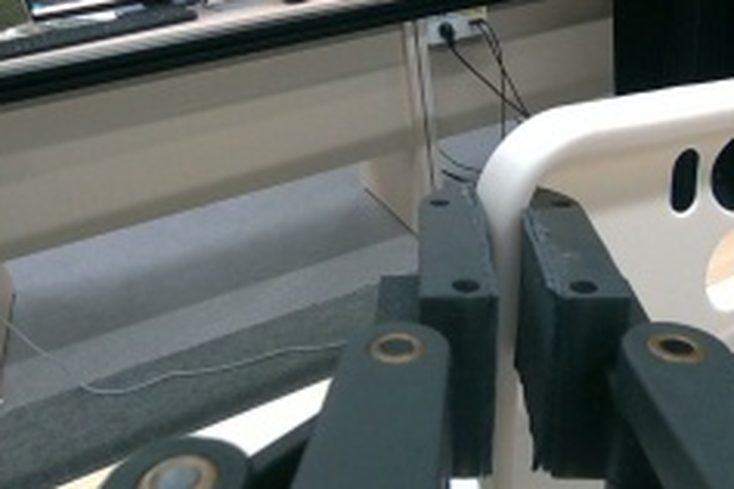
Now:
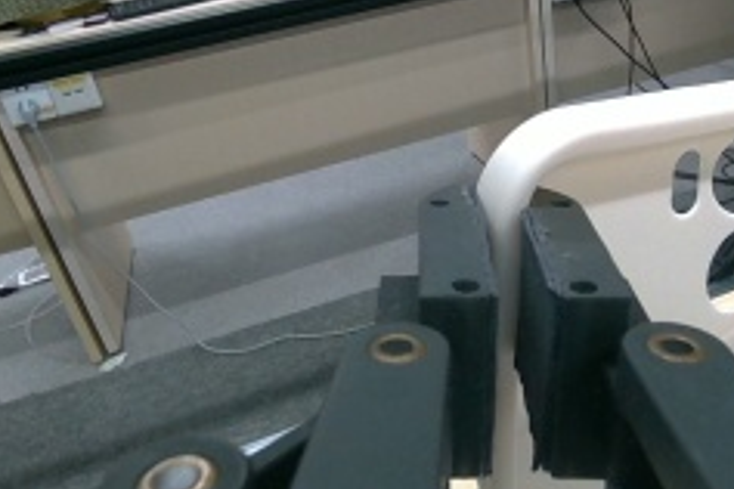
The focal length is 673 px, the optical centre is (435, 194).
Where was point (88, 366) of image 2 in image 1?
out of view
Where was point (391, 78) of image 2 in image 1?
[276, 117]
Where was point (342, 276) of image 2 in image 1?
[232, 312]
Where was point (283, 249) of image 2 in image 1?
[173, 287]
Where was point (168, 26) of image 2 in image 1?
[39, 70]
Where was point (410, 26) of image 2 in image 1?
[293, 67]
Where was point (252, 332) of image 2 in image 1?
[138, 371]
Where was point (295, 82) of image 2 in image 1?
[180, 121]
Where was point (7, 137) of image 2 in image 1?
out of view
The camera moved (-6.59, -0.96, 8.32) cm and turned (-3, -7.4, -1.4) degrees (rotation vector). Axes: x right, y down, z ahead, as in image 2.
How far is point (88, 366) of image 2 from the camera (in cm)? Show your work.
Match in image 1: out of view, so can't triangulate
Estimated depth ≈ 155.1 cm
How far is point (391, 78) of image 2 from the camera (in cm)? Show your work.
Match in image 1: (276, 117)
Lens distortion: small
With the camera's turn undone = (276, 117) rotated by (3, 7.4, 1.4) degrees = (367, 80)
Disparity in x = 367 − 391 = -24 px
Pixels from centre = 367 − 435 = -68 px
Depth = (focal length × move right − pixels from centre × move ahead) / disparity = (673 × (-6.59) − (-68) × 8.32) / (-24) = (-4435.07 − (-565.76)) / (-24) = -3869.31 / (-24) = 161.2 cm
